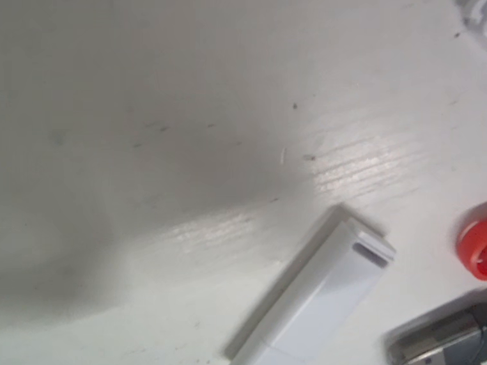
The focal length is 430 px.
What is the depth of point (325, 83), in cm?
9.9
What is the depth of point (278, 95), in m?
0.10
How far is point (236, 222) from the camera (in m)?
0.11
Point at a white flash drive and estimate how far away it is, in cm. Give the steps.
Location: (330, 285)
Endpoints: (283, 290), (334, 331)
Span in the image = sqrt((334 - 283)^2 + (331 - 290)^2) = 65 px
Actual span: about 1.8 cm
Distance = focal length * actual span / span in the image = 430 * 1.8 / 65 = 11.9 cm
